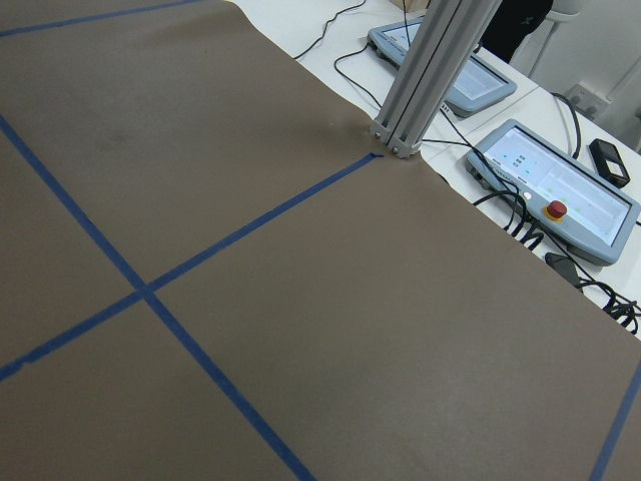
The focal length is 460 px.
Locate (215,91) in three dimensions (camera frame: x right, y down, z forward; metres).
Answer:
(-0.138, -0.193, 0.606)

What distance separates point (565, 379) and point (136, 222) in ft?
1.514

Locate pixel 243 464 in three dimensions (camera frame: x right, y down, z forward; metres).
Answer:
(-0.058, 0.169, 0.346)

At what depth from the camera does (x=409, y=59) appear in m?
0.548

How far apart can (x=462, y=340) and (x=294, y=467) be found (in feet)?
0.702

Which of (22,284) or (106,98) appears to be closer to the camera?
(22,284)

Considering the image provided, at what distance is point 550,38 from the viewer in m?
1.936

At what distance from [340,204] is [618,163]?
747mm

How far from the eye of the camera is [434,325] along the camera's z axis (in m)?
0.475

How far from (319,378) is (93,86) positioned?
42.9cm

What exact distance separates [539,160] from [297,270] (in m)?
0.617

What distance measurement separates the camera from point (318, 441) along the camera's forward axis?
37.2cm

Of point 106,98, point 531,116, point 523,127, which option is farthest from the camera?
point 531,116

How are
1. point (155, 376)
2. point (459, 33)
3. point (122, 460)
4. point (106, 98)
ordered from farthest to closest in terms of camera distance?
point (106, 98)
point (459, 33)
point (155, 376)
point (122, 460)

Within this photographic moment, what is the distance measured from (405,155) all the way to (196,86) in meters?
0.287

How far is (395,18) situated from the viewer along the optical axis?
1.147 meters

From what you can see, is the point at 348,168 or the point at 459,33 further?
the point at 348,168

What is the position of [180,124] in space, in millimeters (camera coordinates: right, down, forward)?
(-167, -136, 550)

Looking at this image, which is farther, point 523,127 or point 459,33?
point 523,127

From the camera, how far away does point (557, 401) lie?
1.507 ft

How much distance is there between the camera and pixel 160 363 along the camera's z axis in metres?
0.374

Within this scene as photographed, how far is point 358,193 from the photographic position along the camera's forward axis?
0.563m

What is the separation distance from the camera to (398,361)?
0.437m
